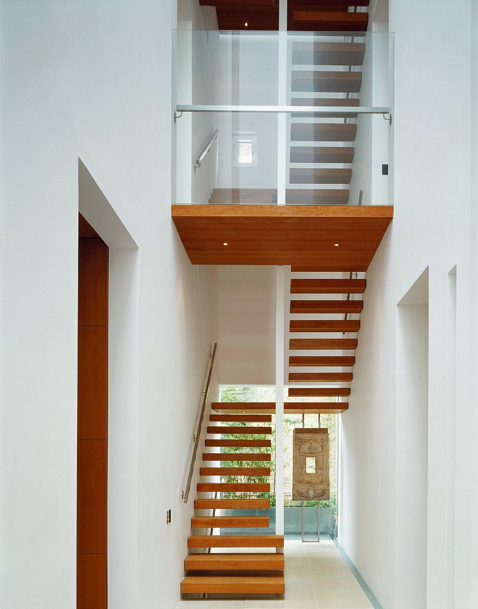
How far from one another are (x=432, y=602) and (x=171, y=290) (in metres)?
3.18

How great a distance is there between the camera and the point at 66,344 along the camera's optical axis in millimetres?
2545

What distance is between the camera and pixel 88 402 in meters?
4.05

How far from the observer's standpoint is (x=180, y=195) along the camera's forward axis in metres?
5.88

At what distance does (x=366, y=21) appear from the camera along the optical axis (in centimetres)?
800

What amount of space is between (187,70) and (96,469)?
3.78 meters

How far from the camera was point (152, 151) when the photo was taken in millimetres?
4793

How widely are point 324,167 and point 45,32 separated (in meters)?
3.88

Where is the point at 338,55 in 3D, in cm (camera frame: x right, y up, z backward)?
(93, 233, -599)

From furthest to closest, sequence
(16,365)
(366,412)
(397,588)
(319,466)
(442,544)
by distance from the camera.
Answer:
1. (319,466)
2. (366,412)
3. (397,588)
4. (442,544)
5. (16,365)

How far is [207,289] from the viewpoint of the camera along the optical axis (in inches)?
357

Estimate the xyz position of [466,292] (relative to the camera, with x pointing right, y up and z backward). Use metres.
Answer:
(1.18, 0.06, -3.35)

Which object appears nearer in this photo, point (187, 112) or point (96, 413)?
point (96, 413)

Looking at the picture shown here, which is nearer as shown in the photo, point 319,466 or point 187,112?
point 187,112

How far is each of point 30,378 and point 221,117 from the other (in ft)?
14.0

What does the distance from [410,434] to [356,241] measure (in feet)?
6.72

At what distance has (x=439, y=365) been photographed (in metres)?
3.93

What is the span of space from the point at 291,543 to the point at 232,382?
9.03 ft

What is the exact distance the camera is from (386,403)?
6051 mm

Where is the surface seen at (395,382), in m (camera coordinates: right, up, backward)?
(1.35, -0.68, -5.54)

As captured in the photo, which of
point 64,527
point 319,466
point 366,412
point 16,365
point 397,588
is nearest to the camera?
point 16,365

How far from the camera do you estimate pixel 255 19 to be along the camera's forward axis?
889 centimetres

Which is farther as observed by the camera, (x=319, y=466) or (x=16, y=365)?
(x=319, y=466)
